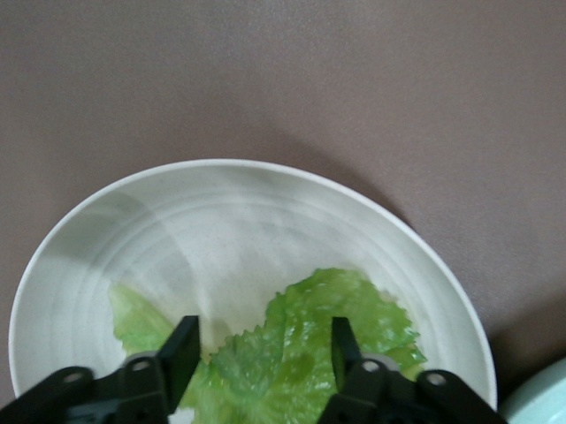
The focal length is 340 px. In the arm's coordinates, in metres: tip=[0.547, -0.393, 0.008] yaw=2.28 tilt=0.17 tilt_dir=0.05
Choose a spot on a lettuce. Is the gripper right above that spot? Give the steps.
Lettuce: at (305, 349)
Going straight down, the gripper lands at: (264, 345)
Offset right in the image: about 0.020 m
Offset up in the image: about 0.002 m
Image right, in the arm's axes = (cos(yaw), sin(yaw)) = (cos(2.28), sin(2.28)) = (-0.651, 0.759)
Image up, in the arm's axes = (-sin(yaw), cos(yaw)) = (-0.759, -0.651)
Move = offset right * image right + offset up * image up = 0.020 * (-0.651, 0.759) + 0.002 * (-0.759, -0.651) = (-0.015, 0.014) m
New position = tip + move = (0.547, -0.393) + (-0.015, 0.014) = (0.532, -0.379) m
Distance to move = sqrt((-0.015)^2 + 0.014^2) = 0.021 m
Lined up (within 0.02 m)? 0.021 >= 0.02, so no
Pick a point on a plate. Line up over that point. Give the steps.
Plate: at (265, 166)
Going straight down, the gripper lands at: (264, 345)
Offset right in the image: about 0.004 m
Offset up in the image: about 0.085 m
Image right, in the arm's axes = (cos(yaw), sin(yaw)) = (cos(2.28), sin(2.28)) = (-0.651, 0.759)
Image up, in the arm's axes = (-sin(yaw), cos(yaw)) = (-0.759, -0.651)
Move = offset right * image right + offset up * image up = 0.004 * (-0.651, 0.759) + 0.085 * (-0.759, -0.651) = (-0.067, -0.052) m
New position = tip + move = (0.547, -0.393) + (-0.067, -0.052) = (0.480, -0.445) m
Distance to move = sqrt((-0.067)^2 + (-0.052)^2) = 0.085 m
Lined up before moving (within 0.02 m)? 0.085 >= 0.02, so no
